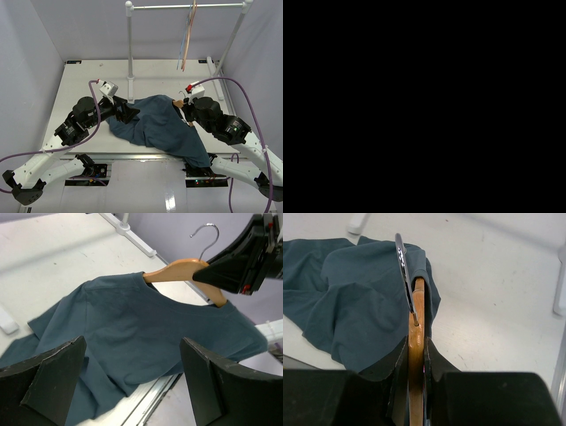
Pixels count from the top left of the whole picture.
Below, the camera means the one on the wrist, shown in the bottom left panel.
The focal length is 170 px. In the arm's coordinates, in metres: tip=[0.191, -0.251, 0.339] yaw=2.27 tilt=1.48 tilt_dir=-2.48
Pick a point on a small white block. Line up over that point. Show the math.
Small white block: at (6, 322)
Where the gripper would land: (86, 398)
Error right in the picture ≈ -0.213 m
Error up in the picture ≈ 0.152 m
Picture right, in the arm's axes = (cos(yaw), sin(yaw)) = (cos(2.27), sin(2.27)) = (-0.644, 0.765)
Picture up, in the arm's axes = (-sin(yaw), cos(yaw)) = (-0.765, -0.644)
Move = error right × picture right + error up × picture up = -0.213 × (-0.644, 0.765) + 0.152 × (-0.765, -0.644) = (0.021, -0.261) m
Target = tip + move = (0.191, -0.251) + (0.021, -0.261) = (0.212, -0.512) m
Distance to move = √(0.021² + (-0.261)²) = 0.262 m
Lined up before moving (within 0.02 m)? 0.262 ≥ 0.02, so no
